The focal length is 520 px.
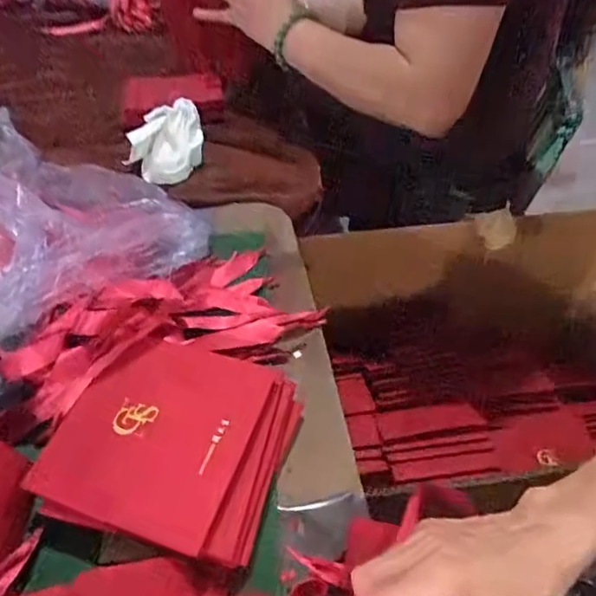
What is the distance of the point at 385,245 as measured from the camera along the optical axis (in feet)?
2.421

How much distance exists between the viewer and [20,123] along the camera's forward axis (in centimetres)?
74.3

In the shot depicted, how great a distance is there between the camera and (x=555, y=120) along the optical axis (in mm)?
739

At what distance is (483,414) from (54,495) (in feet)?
1.929

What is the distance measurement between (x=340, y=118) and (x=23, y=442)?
0.552 meters

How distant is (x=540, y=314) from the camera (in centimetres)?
80.3

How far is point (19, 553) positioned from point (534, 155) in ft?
2.638

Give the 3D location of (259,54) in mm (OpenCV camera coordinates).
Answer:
(-54, -340, 729)

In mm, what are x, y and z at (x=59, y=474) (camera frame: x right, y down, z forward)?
(-167, 123, 365)

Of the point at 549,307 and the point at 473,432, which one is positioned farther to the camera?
the point at 549,307

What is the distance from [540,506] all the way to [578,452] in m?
0.559

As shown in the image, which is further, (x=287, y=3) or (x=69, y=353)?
(x=287, y=3)

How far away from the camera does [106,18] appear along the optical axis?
103.7 centimetres

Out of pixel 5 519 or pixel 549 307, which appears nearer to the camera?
pixel 5 519

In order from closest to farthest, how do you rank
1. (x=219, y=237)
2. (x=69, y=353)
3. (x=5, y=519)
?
(x=5, y=519), (x=69, y=353), (x=219, y=237)

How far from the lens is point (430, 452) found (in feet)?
2.204

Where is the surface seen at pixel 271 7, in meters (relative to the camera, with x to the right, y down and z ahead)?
(-0.036, -0.398, 0.717)

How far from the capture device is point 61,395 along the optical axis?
0.426 metres

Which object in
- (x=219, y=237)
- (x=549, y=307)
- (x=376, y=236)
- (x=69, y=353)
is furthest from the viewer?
(x=549, y=307)

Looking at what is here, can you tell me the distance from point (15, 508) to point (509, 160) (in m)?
0.770

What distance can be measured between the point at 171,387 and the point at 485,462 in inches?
17.98

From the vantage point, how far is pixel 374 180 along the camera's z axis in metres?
0.809

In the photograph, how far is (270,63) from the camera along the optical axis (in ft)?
2.388
